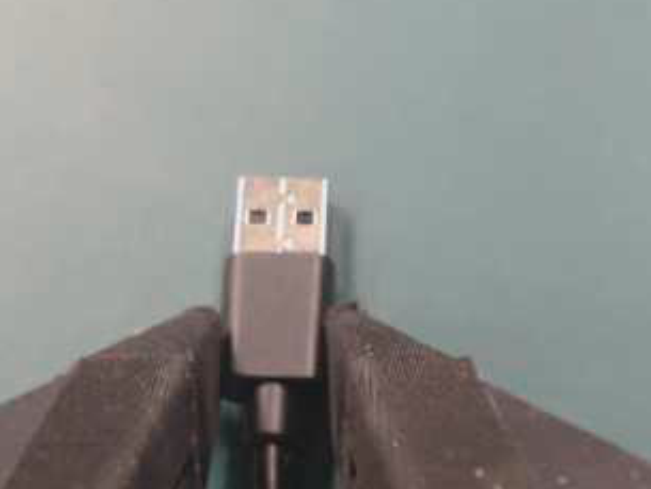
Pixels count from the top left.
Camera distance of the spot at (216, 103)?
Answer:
17.7 cm
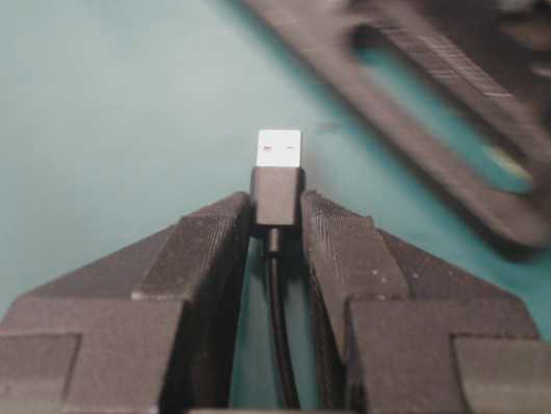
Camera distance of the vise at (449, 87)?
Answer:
20.1 cm
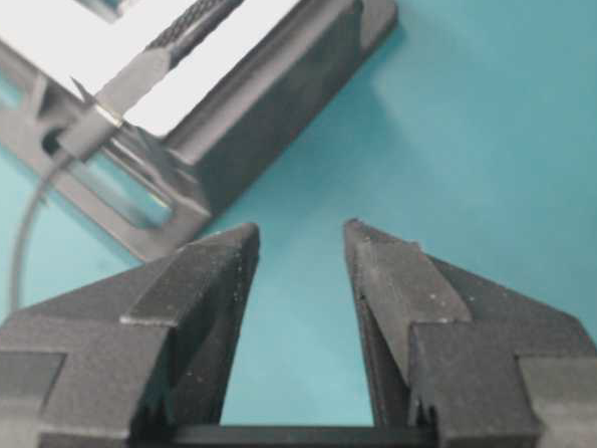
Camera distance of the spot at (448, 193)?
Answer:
26.7 cm
